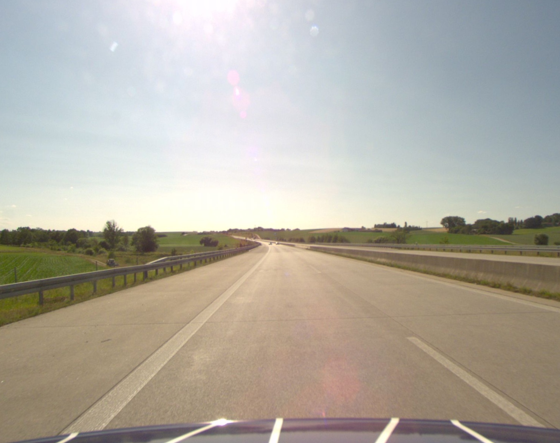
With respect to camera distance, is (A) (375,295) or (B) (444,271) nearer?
(A) (375,295)

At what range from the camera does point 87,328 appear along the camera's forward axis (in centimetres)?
701

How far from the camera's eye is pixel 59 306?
9239 mm

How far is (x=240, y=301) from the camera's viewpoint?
9777 mm

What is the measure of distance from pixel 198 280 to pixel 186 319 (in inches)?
332

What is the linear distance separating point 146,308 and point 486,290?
10090 millimetres

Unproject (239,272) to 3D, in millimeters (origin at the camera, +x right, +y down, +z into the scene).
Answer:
(-2323, 2966, 19541)

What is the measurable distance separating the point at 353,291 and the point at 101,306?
25.0ft

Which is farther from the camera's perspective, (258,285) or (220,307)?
(258,285)

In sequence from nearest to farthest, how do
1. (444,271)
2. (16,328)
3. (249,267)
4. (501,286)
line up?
(16,328), (501,286), (444,271), (249,267)

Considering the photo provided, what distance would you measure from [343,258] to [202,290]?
19454 millimetres

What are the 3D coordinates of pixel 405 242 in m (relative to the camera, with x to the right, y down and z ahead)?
(23.39, 4.06, 63.62)

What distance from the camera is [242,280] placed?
15.3m

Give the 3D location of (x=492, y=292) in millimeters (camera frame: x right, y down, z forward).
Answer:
(6355, 2115, 10093)

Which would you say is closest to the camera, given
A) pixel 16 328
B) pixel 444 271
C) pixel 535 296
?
pixel 16 328

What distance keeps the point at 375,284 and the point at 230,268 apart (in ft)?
41.9

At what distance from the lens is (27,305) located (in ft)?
36.0

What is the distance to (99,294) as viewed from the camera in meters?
11.7

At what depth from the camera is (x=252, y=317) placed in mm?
7620

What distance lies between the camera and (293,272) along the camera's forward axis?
18229mm

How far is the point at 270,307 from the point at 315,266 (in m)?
13.4

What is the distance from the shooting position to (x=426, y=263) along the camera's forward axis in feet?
51.6

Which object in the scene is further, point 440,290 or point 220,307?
point 440,290
